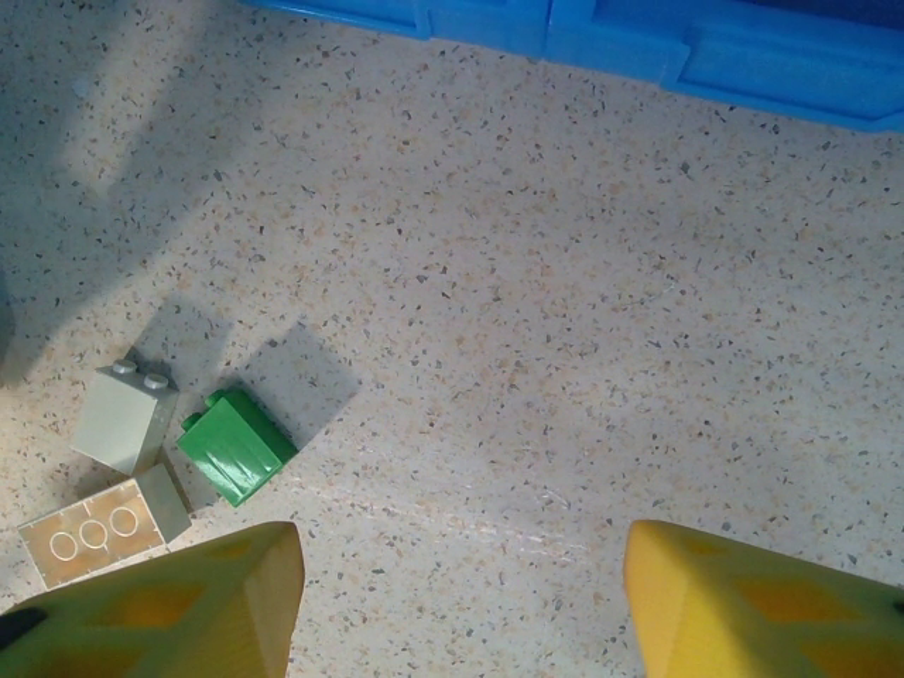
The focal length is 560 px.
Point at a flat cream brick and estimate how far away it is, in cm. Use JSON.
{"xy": [100, 526], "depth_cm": 23.4}
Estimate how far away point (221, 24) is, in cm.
22.5
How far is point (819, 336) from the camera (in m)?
0.21
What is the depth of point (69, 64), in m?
0.23
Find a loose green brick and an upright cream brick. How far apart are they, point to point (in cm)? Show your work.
Loose green brick: at (238, 445), depth: about 22.9 cm
Upright cream brick: at (127, 417), depth: about 23.4 cm
Difference across the image: about 5.0 cm
Depth difference = 23.4 - 22.9 = 0.5 cm
Distance = sqrt(difference across the image^2 + depth difference^2) = sqrt(5.0^2 + 0.5^2) = 5.0 cm
